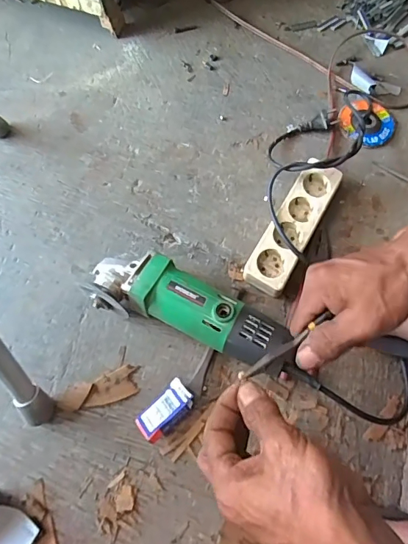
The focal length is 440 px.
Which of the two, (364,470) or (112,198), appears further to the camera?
(112,198)

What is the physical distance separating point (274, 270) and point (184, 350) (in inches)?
5.92

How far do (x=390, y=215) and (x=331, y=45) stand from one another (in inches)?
13.23

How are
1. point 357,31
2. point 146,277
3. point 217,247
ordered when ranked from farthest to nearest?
1. point 357,31
2. point 217,247
3. point 146,277

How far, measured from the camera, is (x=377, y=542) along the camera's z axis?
0.294m

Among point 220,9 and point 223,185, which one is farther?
point 220,9

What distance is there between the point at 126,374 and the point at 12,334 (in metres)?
0.154

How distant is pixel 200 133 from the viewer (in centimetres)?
67.2

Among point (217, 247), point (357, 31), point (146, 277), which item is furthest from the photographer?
point (357, 31)

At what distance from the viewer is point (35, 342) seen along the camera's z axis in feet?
1.958

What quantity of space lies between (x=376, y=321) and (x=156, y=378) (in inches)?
12.46

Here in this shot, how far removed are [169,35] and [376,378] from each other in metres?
0.639

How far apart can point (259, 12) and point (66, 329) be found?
624 millimetres

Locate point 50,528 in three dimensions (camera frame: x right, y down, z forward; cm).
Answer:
(-15.7, 25.4, 54.8)

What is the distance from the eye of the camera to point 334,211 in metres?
0.622

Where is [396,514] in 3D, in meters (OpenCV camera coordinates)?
(0.205, 0.244, 0.523)

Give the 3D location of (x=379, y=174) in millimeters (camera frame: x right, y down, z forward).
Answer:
(271, -152, 643)

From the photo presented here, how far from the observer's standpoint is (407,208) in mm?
624

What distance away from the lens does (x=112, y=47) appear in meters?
0.721

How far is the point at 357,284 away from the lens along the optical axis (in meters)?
0.347

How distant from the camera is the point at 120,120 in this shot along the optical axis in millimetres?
683

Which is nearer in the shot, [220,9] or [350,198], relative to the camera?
[350,198]

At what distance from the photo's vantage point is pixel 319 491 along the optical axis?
0.296m
